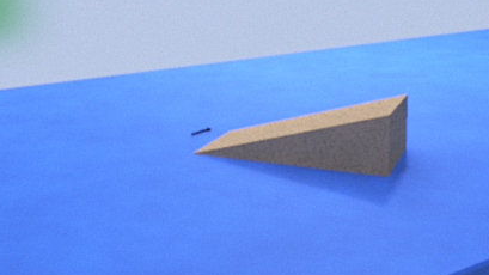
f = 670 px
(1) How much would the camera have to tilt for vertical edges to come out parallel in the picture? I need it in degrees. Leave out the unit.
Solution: 15
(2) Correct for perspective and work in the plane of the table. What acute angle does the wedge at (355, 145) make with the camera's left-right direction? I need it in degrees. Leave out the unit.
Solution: 22
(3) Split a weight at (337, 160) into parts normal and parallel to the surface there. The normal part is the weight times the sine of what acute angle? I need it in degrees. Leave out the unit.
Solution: 0
